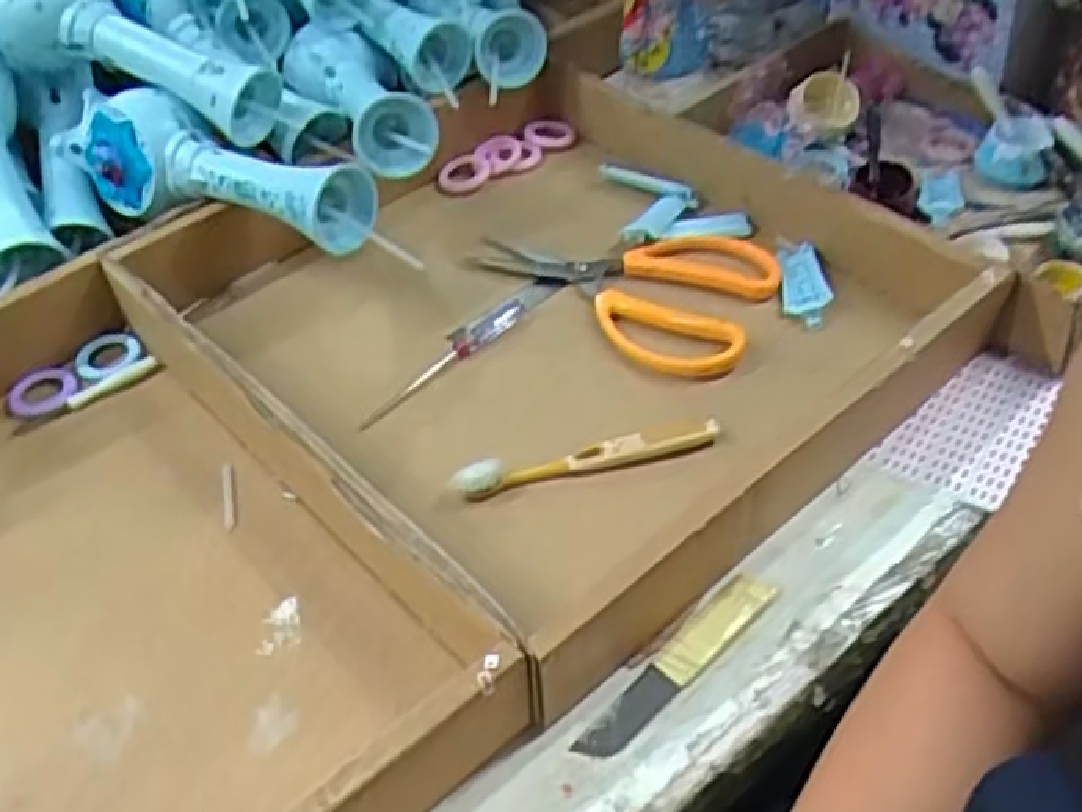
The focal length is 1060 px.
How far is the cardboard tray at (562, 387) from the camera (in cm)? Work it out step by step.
Opposite edges: (119, 249), (575, 705)
Physical size parallel to the image plane ≈ 36.7 cm
Size in the image = √((575 - 119)² + (705 - 249)²) = 645 px
Depth = focal length · physical size / size in the image = 1060 · 36.7 / 645 = 60.3 cm
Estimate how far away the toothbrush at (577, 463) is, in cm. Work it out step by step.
Opposite edges: (450, 487), (719, 425)
Physical size parallel to the image plane ≈ 13.9 cm
Size in the image = √((719 - 450)² + (487 - 425)²) = 276 px
Depth = focal length · physical size / size in the image = 1060 · 13.9 / 276 = 53.4 cm
